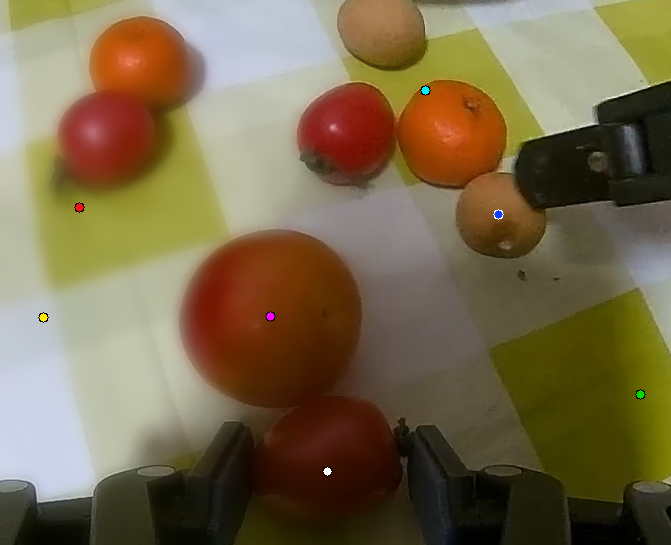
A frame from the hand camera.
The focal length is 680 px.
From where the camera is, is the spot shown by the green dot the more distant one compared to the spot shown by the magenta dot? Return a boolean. True
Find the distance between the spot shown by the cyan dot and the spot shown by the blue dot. 1.7 inches.
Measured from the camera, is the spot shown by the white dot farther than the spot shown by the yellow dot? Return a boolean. False
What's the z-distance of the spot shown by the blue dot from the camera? 7.4 inches.
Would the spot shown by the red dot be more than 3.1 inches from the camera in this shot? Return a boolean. True
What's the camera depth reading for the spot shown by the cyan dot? 7.7 inches.
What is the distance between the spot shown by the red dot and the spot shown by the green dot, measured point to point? 7.0 inches.
